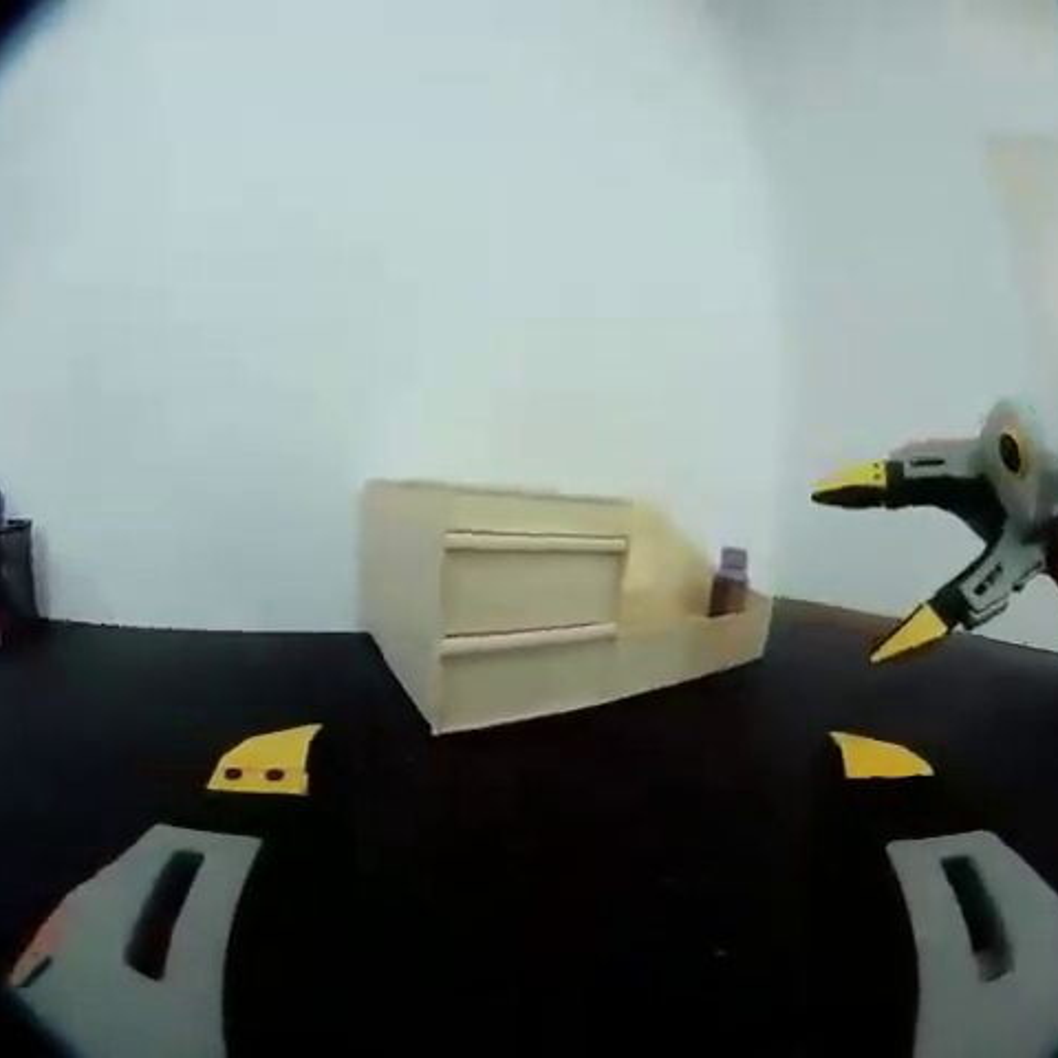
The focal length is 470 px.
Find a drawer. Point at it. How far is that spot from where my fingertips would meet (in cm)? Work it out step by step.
Where the fingertips would meet: at (559, 709), depth ≈ 12.4 cm
Drawer: at (508, 583), depth ≈ 27.1 cm
Ahead = object depth − fingertip depth = 27.1 − 12.4 = 14.7 cm
Right of the fingertips ≈ -3.3 cm
Down from the fingertips ≈ -1.9 cm
Total distance = √(ahead² + right² + down²) = √(14.7² + (-3.3)² + (-1.9)²) = 15.2 cm
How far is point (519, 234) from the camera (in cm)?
46.0
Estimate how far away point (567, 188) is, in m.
0.485
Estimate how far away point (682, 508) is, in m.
0.658
